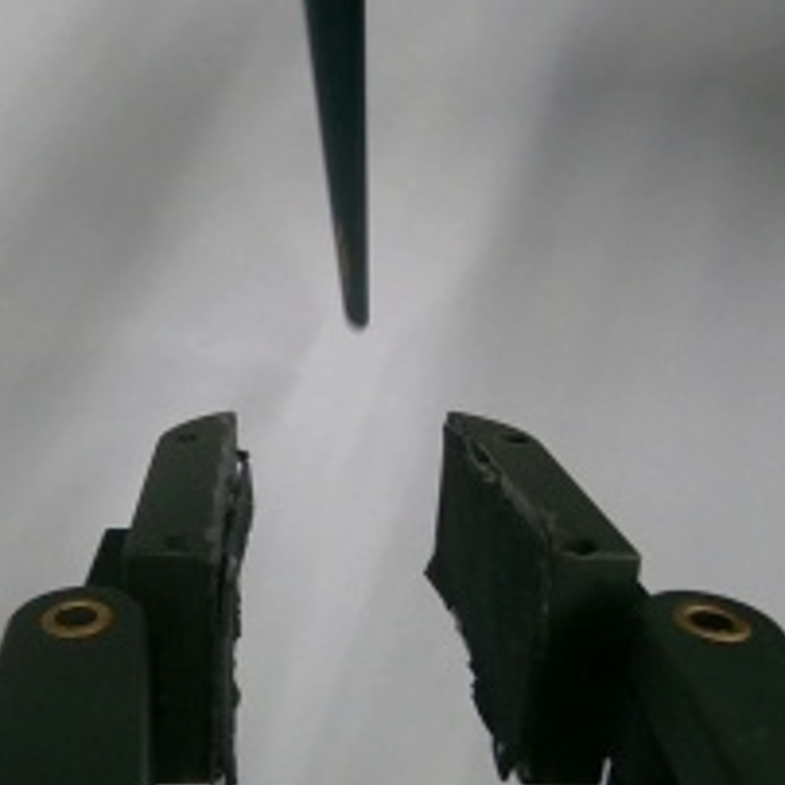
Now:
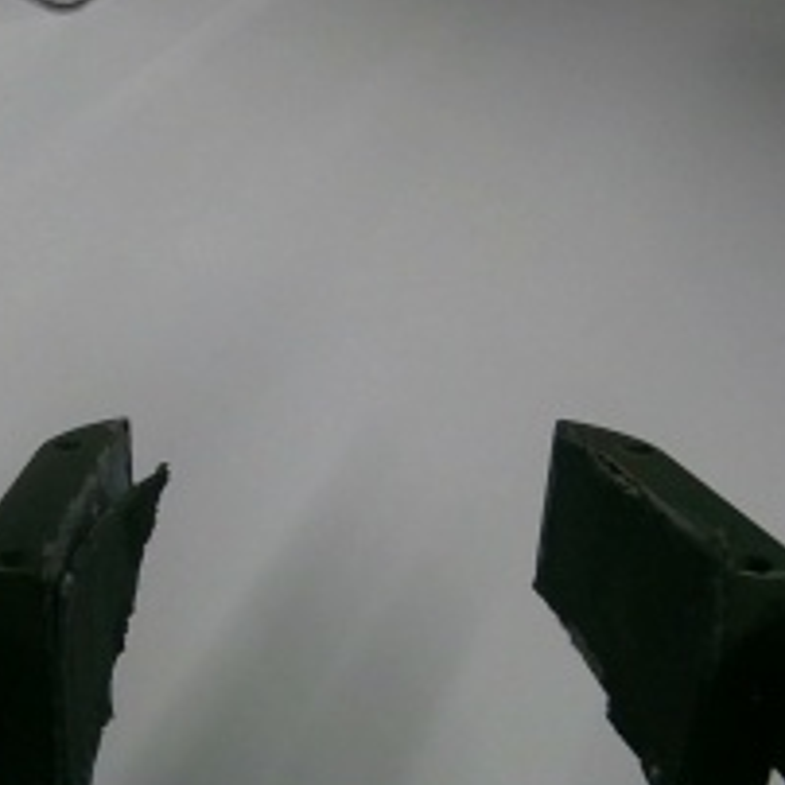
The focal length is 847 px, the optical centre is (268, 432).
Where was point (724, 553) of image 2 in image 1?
on the gripper
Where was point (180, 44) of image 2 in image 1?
out of view
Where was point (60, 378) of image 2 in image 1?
out of view
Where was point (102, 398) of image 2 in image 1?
out of view
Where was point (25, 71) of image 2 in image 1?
out of view
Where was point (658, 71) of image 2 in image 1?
[420, 76]
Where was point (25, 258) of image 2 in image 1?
out of view
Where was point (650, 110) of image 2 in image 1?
[413, 132]
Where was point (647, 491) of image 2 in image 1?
on the gripper
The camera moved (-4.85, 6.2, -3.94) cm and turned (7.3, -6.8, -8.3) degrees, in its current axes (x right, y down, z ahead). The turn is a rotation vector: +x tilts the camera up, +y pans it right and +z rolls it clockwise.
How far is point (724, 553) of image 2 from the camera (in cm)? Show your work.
Same point in image 1: it moves with the camera, so can't triangulate
Depth ≈ 7.3 cm
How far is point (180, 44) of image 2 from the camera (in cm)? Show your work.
Same point in image 1: out of view, so can't triangulate
Depth ≈ 28.3 cm
